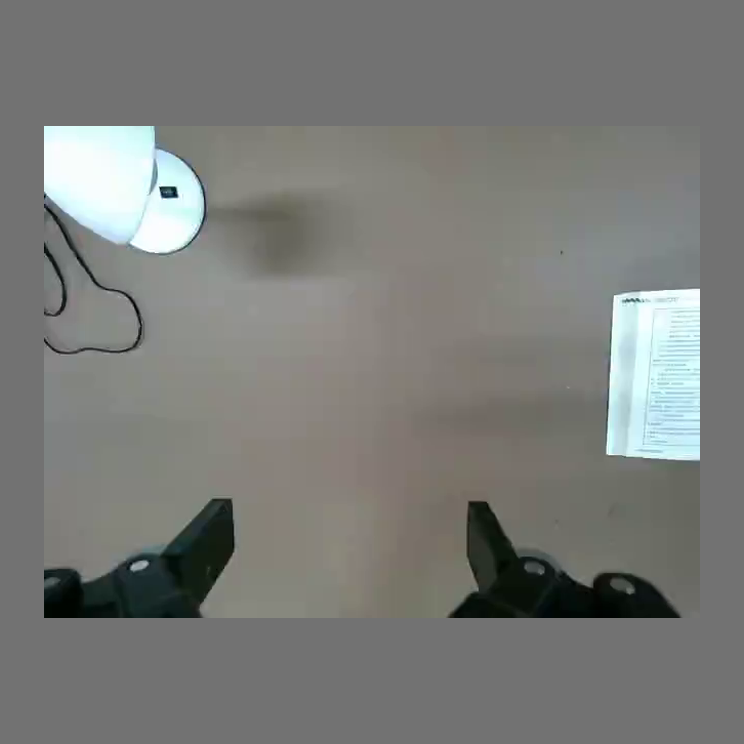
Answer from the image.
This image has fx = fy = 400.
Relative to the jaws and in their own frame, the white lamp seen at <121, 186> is 18.4 cm to the left, 17.5 cm up and 16.1 cm forward.
